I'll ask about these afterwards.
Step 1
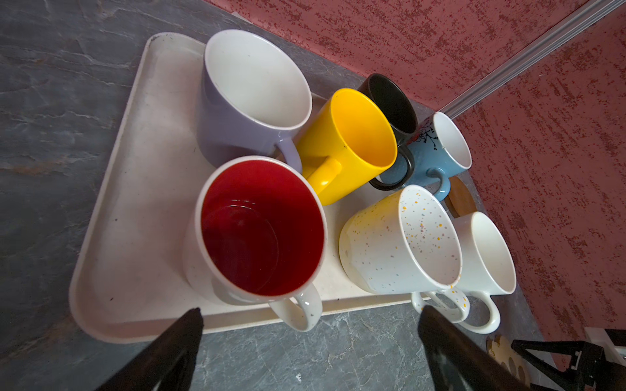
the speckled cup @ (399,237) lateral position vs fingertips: right 0.074 m
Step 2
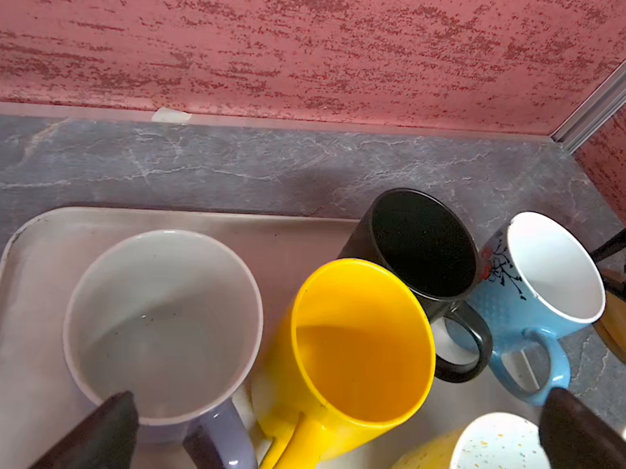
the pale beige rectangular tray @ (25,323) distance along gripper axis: 0.121 m
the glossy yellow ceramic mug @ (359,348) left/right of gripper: right
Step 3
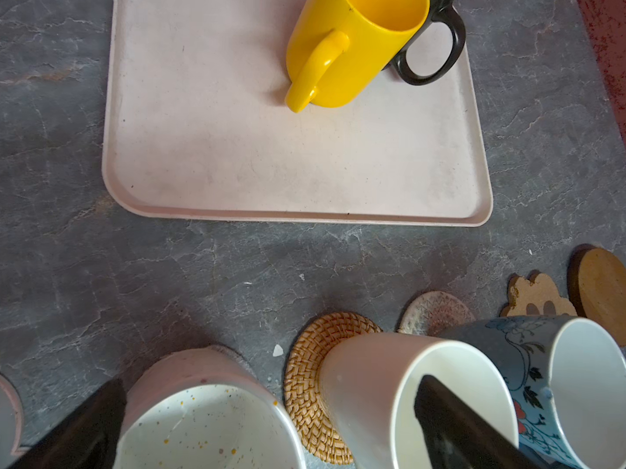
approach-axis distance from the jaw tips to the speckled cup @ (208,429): 0.059 m
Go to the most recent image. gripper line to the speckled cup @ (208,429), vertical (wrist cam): down 0.115 m
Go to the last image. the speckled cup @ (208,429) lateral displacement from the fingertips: left 0.040 m
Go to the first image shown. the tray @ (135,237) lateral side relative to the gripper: left
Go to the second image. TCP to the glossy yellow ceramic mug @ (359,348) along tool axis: 0.129 m
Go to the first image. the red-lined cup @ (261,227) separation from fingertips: 0.123 m
